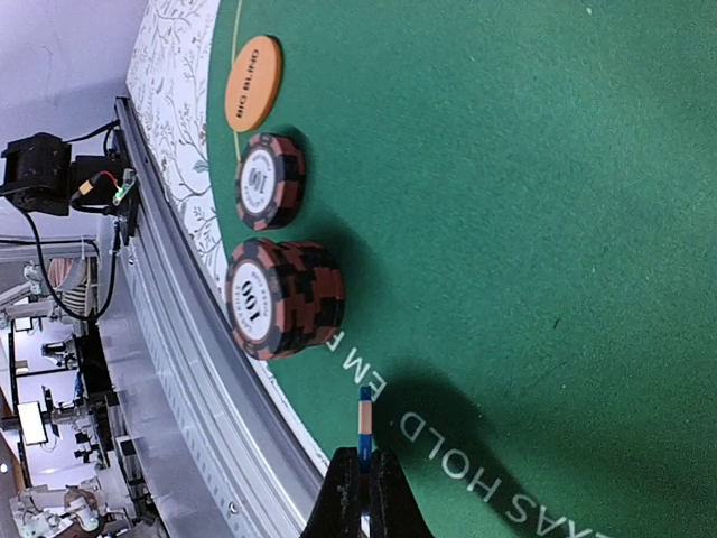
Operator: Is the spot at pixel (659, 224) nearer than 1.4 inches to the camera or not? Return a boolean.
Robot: false
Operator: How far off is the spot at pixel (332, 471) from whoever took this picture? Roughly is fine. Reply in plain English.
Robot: Somewhere near 3 inches.
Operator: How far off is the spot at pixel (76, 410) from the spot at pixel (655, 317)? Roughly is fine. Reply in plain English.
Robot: Roughly 135 inches.
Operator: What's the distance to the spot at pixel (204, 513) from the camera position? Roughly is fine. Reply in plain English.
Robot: That's 11 inches.
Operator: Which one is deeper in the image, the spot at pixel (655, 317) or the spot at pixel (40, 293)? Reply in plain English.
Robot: I'd go with the spot at pixel (40, 293).
